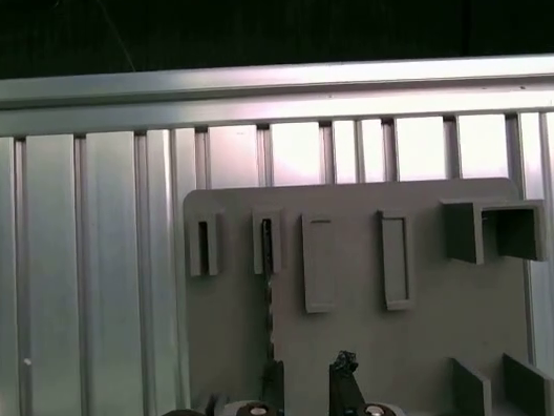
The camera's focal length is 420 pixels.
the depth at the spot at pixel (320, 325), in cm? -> Approximately 25.7 cm.
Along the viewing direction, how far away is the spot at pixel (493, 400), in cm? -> Maybe 25.2 cm.
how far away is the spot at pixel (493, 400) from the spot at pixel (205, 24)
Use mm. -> Best guess: 1025 mm.
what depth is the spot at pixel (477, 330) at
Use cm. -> It's 25.7 cm away.
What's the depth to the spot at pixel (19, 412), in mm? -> Close to 263 mm.
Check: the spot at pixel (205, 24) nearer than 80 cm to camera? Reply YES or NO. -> NO
